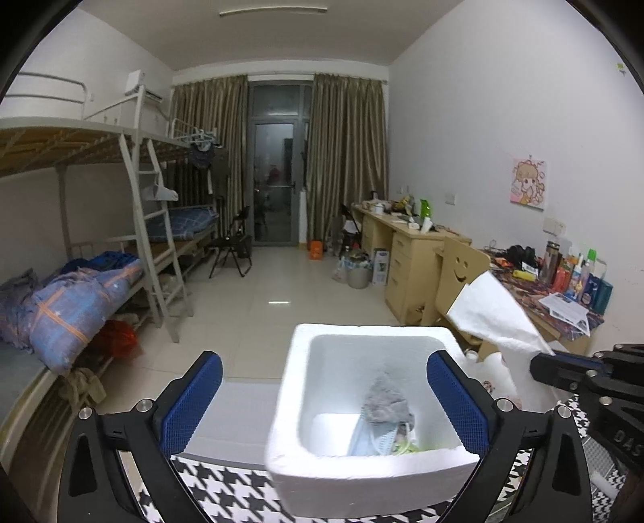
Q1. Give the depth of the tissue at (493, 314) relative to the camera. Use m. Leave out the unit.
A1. 0.127

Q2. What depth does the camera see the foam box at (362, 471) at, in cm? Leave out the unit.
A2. 11.6

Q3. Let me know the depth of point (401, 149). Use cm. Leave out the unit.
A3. 286.5

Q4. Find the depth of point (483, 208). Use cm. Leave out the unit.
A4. 153.7

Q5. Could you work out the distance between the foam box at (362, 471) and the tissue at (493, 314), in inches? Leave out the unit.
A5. 4.9

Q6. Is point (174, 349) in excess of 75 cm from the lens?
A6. yep

